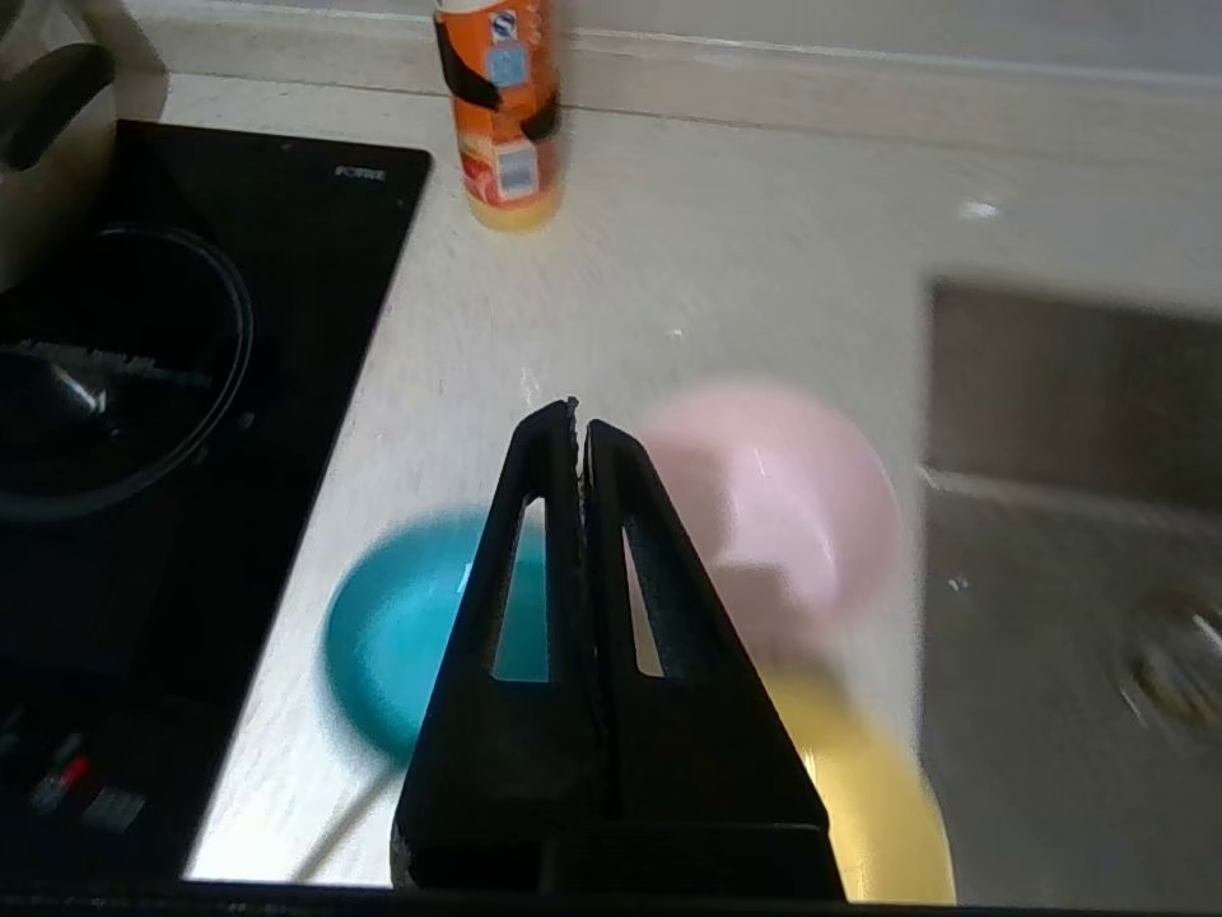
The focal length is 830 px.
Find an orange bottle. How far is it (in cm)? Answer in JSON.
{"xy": [497, 61], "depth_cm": 37.6}
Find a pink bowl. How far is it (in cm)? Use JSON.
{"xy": [763, 456], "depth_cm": 39.8}
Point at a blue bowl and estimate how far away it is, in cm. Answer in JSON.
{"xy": [395, 606], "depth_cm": 35.3}
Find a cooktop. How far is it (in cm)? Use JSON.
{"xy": [10, 530], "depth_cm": 39.8}
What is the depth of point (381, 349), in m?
0.429
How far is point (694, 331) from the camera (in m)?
0.427
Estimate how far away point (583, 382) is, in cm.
41.5
